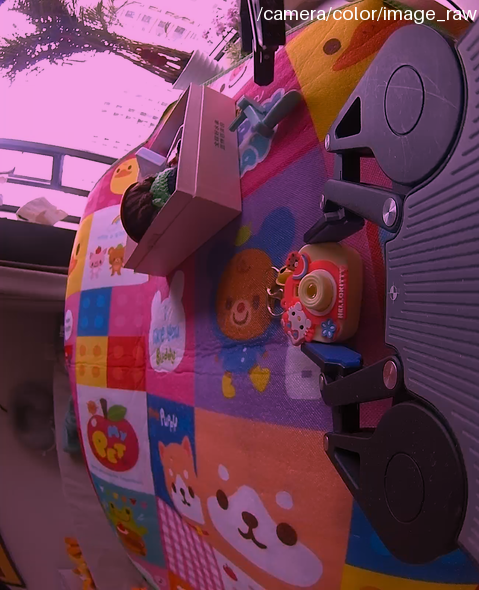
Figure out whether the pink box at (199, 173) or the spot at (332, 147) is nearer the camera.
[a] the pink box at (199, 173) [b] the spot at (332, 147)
b
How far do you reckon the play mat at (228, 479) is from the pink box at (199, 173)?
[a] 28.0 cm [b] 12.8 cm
a
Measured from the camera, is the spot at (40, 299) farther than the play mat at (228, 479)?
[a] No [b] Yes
b
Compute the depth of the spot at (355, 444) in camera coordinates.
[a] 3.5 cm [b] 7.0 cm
b
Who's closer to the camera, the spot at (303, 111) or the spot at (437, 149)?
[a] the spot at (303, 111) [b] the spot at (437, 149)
b
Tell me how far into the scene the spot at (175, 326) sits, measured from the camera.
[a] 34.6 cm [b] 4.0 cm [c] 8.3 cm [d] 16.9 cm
a
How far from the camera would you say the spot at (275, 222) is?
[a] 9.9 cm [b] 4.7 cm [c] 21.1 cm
c
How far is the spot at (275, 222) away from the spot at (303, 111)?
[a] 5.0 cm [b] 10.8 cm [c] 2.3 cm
b
